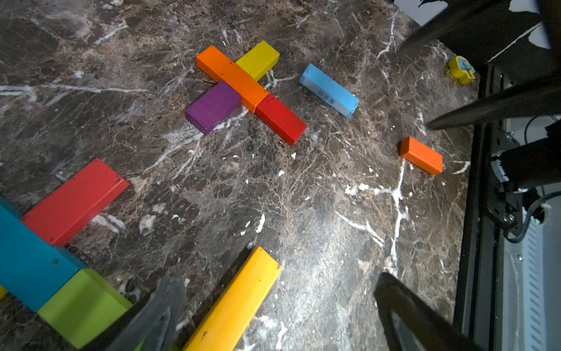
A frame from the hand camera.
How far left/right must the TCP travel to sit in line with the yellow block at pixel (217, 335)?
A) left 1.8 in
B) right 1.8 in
A
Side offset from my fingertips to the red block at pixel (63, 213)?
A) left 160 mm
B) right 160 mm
A
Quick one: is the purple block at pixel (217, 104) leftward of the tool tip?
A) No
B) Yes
B
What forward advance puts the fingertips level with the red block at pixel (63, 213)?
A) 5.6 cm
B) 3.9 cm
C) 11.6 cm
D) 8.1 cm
A
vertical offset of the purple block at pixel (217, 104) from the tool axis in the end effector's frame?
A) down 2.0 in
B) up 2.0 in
B
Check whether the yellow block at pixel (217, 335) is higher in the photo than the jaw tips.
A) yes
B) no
B
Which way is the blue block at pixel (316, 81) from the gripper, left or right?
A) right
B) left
A
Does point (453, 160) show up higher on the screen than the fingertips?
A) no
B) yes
B
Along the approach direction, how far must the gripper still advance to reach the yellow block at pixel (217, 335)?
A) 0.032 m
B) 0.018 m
B
